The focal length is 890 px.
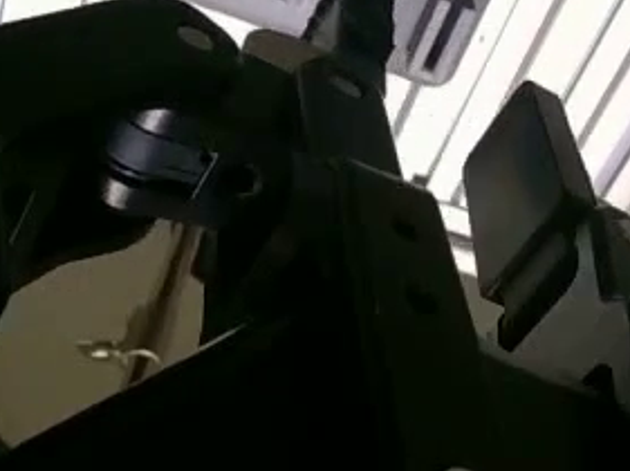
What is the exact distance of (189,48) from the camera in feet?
0.343

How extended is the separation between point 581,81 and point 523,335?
0.273 meters

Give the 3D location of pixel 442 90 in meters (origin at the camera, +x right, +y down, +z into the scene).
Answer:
(0.055, -0.062, 0.376)

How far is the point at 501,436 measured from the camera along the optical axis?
7.1 centimetres

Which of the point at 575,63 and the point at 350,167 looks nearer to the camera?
the point at 350,167

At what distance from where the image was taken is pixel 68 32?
9.9cm

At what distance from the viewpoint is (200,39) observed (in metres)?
0.107

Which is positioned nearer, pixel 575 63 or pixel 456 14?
pixel 456 14

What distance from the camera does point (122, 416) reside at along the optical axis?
7.1 centimetres

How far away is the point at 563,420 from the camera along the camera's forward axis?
0.281 feet

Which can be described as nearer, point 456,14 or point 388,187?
point 388,187

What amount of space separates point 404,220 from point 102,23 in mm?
42

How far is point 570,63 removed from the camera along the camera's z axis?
36.2 cm

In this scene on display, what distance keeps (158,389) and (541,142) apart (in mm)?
77

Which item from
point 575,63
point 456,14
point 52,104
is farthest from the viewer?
point 575,63

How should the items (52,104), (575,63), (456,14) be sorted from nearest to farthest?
1. (52,104)
2. (456,14)
3. (575,63)

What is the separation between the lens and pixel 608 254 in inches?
4.28

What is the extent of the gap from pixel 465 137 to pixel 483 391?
0.325 metres

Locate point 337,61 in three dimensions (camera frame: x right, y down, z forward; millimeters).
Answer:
(3, -24, 120)

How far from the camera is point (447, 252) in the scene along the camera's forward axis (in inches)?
3.45

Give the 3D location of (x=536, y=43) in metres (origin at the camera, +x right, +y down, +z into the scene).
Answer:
(0.093, -0.080, 0.358)

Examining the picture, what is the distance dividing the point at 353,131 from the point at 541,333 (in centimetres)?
3.6

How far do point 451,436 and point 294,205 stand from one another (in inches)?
1.38
